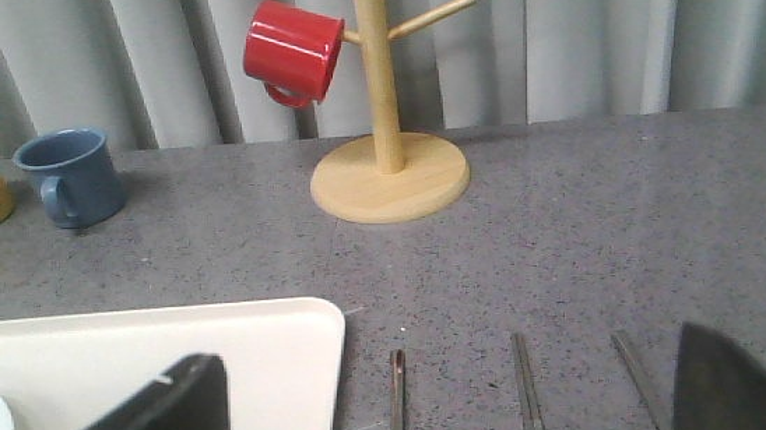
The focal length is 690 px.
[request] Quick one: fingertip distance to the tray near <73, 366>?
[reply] 43.9cm, roughly.
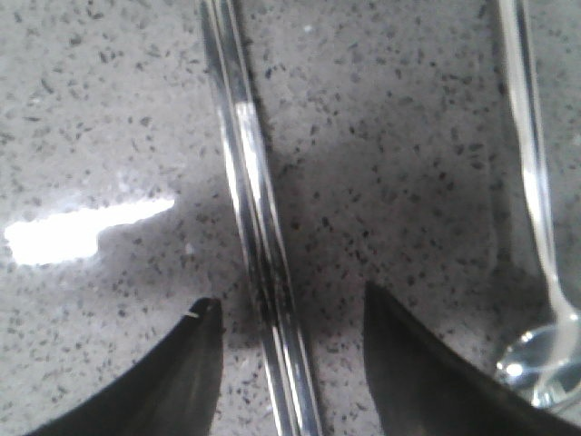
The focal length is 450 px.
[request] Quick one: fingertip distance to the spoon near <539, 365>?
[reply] 8.3cm, roughly.
